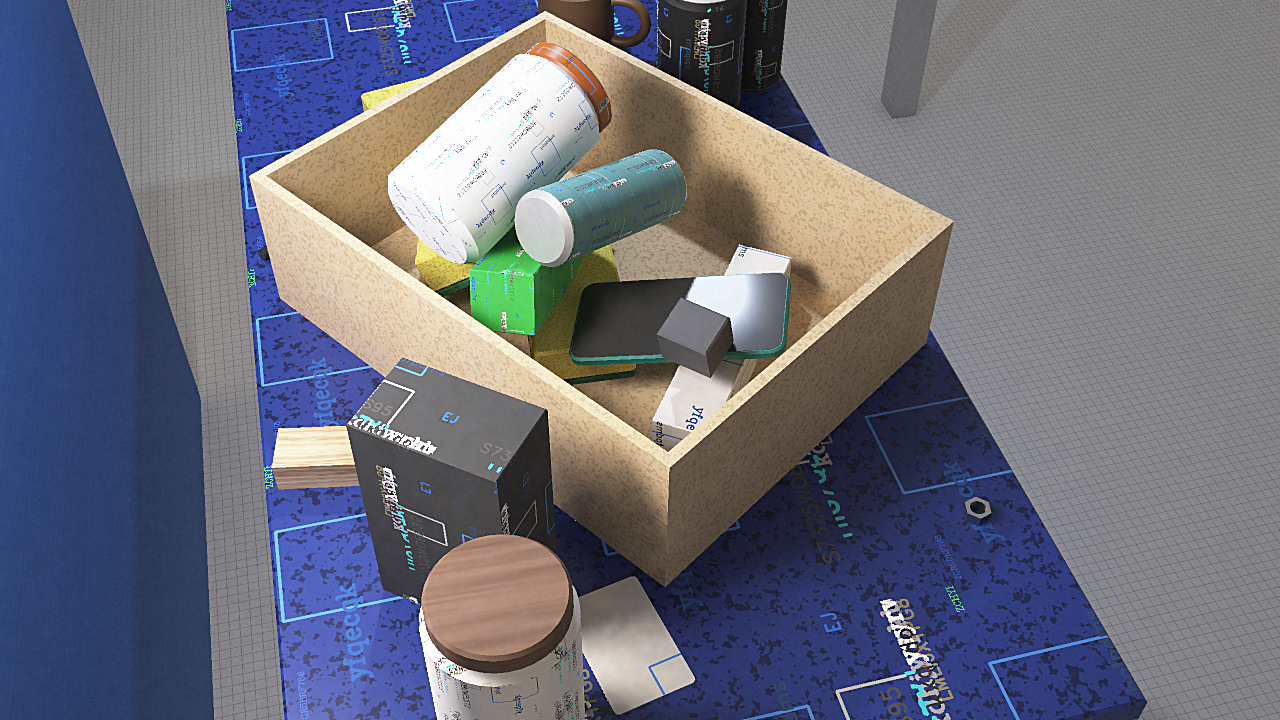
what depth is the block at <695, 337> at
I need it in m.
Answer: Around 0.887 metres.
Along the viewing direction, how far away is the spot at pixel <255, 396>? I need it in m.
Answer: Around 2.152 metres.
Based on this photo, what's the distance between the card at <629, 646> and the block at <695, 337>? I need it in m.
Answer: Around 0.205 metres.
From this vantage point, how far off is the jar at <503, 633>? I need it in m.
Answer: Around 0.659 metres.
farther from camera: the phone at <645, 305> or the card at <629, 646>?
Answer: The phone.
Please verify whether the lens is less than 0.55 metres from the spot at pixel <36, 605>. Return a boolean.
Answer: False
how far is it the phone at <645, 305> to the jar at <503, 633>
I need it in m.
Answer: Around 0.355 metres.
